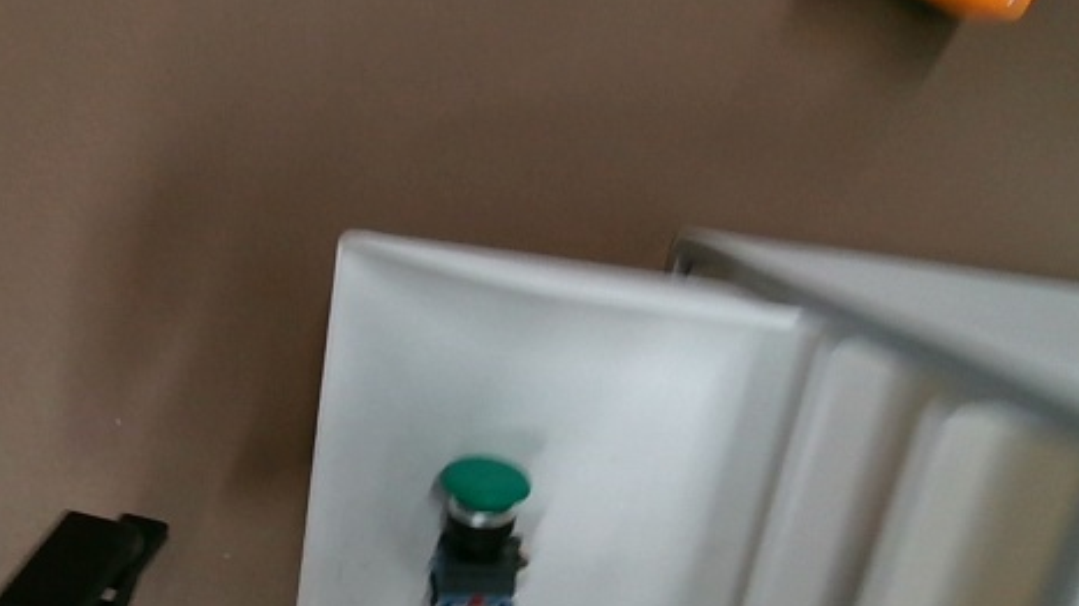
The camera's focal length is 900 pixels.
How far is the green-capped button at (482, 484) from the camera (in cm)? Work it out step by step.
Actual span ≈ 4.0 cm
Opposite edges: (441, 484), (529, 484)
Span in pixels = 529 - 441 = 88 px
Depth = focal length * actual span / span in pixels = 900 * 4.0 / 88 = 40.9 cm
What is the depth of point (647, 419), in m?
0.420
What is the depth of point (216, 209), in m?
0.434
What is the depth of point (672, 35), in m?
0.421
